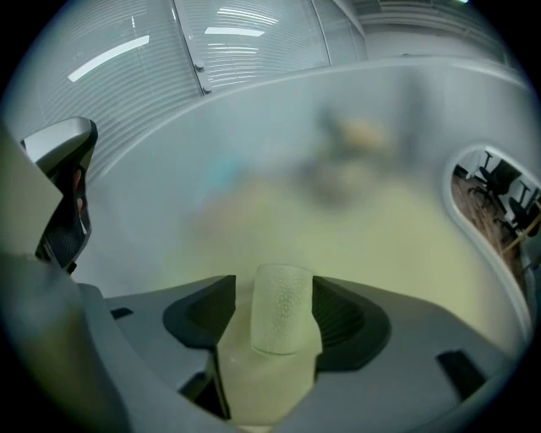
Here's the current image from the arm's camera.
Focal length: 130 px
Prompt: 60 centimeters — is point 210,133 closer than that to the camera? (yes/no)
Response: Yes

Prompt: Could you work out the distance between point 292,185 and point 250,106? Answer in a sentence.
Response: That's roughly 38.3 centimeters.

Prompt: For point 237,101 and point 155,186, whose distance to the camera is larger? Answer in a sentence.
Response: Point 237,101 is farther.

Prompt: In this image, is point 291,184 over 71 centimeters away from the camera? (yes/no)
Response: No

